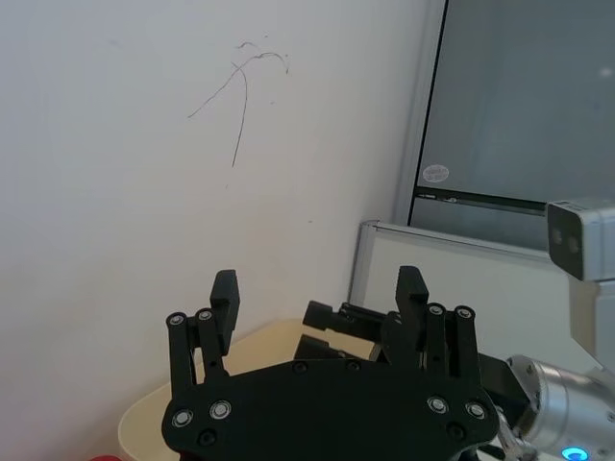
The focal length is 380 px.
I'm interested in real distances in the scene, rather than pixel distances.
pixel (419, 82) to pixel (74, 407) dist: 39.9 in
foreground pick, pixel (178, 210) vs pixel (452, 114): pixel (178, 210)
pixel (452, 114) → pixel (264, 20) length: 29.8 in
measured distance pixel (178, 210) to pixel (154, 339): 5.2 in
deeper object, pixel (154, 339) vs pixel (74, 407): pixel (154, 339)
